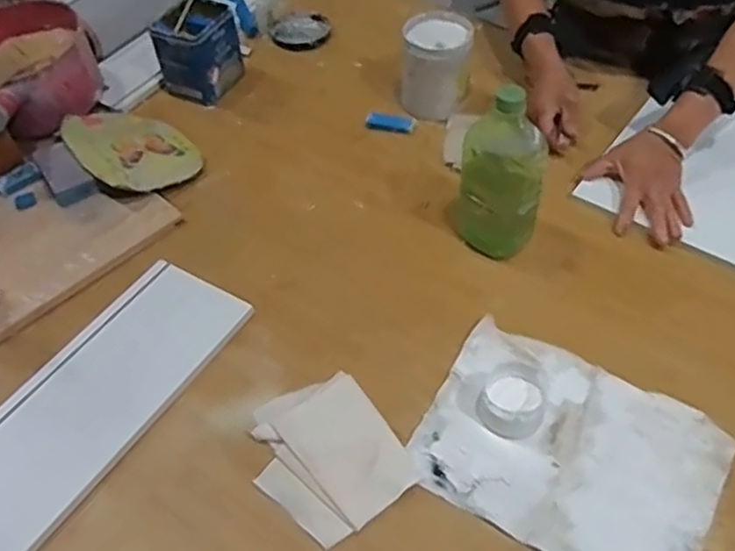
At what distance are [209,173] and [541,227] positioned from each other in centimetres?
45.9

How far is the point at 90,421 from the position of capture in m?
0.75

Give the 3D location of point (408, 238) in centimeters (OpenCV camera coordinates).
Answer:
(5.3, -4.8, 89.5)

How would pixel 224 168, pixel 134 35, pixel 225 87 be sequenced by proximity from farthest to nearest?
1. pixel 134 35
2. pixel 225 87
3. pixel 224 168

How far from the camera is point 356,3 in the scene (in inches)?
50.19

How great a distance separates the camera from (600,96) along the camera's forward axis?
1060 mm

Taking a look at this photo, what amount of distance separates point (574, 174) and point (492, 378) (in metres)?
0.37

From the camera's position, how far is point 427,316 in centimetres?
81.4

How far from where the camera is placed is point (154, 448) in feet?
2.31

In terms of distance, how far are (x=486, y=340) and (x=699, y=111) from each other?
39.9cm

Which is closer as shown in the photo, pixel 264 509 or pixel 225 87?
pixel 264 509

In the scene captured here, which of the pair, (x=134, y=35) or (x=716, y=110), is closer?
(x=716, y=110)

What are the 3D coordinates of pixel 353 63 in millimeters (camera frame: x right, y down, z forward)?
(-23, -345, 1138)

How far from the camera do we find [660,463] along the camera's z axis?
2.123ft

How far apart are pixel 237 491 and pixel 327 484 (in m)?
0.09

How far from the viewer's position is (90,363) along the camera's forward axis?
2.535 feet

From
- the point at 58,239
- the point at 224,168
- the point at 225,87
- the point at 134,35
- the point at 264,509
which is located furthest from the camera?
the point at 134,35

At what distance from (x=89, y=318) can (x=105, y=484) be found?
24.1cm

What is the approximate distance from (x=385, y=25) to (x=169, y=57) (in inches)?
14.91

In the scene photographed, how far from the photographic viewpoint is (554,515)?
644 millimetres

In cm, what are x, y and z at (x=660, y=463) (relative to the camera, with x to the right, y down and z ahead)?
(27.3, 17.5, 64.7)

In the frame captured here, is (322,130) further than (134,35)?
No

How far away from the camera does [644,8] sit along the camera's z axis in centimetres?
101.7
